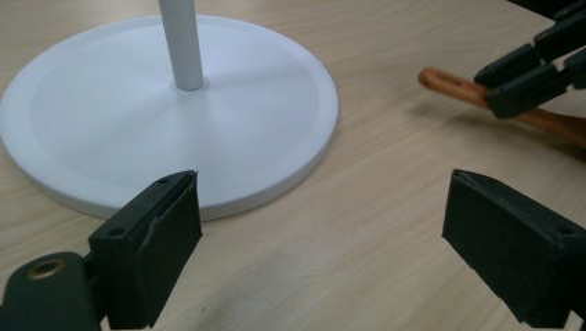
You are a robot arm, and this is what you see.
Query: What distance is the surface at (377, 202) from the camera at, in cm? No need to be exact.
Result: 18 centimeters.
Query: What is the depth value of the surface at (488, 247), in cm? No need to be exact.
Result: 8 centimeters.
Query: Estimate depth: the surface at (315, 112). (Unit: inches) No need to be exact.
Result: 8 inches.
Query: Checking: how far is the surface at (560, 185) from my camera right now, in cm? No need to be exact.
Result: 20 centimeters.
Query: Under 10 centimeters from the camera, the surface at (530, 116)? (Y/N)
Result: N.
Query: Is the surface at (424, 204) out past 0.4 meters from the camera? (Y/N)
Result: N.
